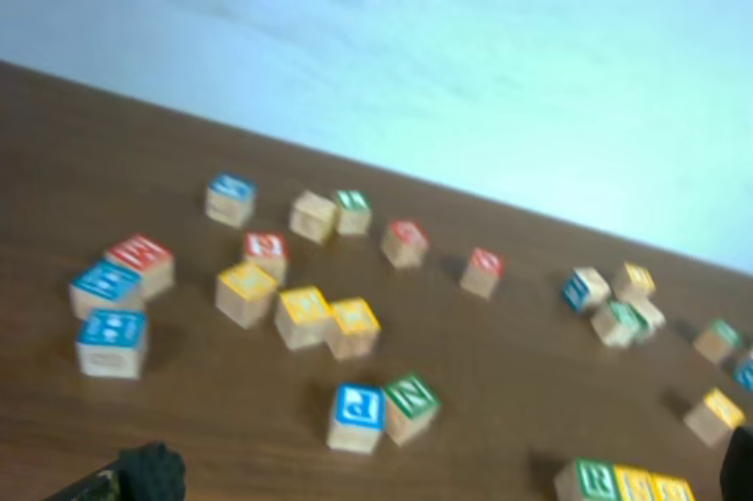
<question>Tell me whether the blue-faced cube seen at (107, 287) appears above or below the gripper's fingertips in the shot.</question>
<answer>Above.</answer>
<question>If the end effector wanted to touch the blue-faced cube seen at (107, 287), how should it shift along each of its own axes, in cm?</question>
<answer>left 21.6; down 7.6; forward 22.9</answer>
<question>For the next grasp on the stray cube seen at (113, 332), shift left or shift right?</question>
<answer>left</answer>
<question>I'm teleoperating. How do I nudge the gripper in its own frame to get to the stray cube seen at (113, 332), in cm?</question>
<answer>left 19.7; down 9.0; forward 19.6</answer>
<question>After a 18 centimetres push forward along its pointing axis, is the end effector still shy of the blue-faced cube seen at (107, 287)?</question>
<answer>Yes.</answer>
